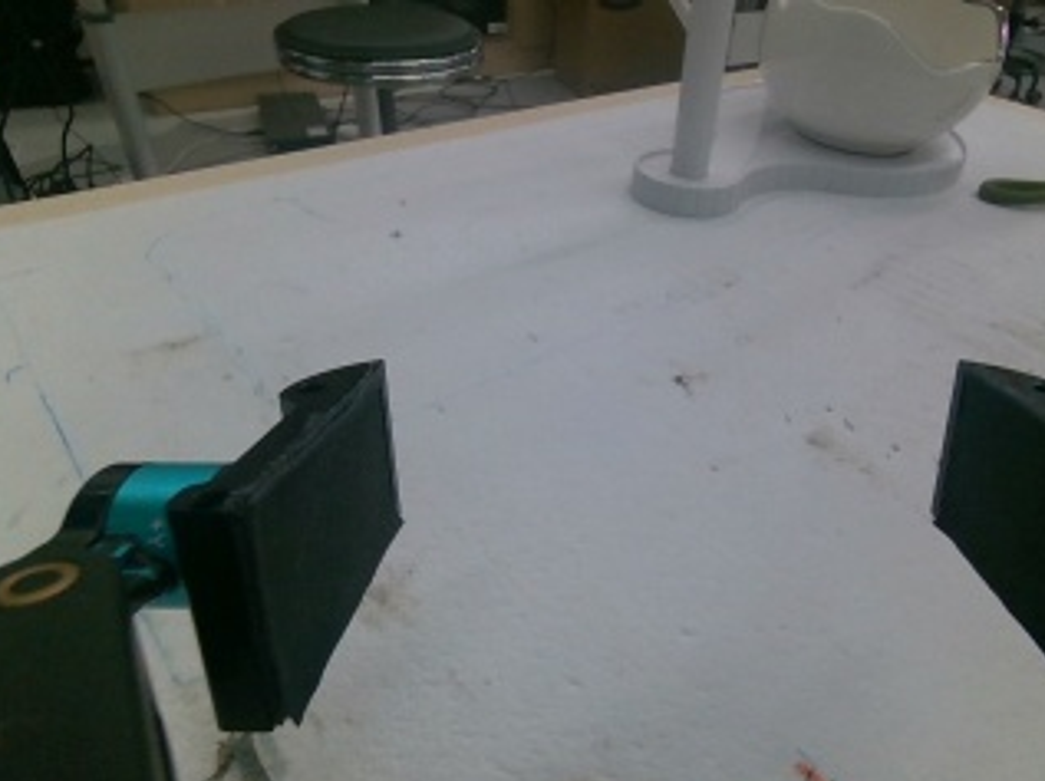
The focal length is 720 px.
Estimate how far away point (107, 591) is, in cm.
6.1
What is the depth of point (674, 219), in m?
0.36
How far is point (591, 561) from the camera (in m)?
0.19
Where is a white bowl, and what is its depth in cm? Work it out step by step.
Location: (881, 67)
Endpoints: (766, 77), (993, 77)
Apparent size = 993 − 766 = 227 px
Actual size ≈ 12.0 cm
Depth = focal length × actual size ÷ apparent size = 720 × 12.0 ÷ 227 = 38.1 cm
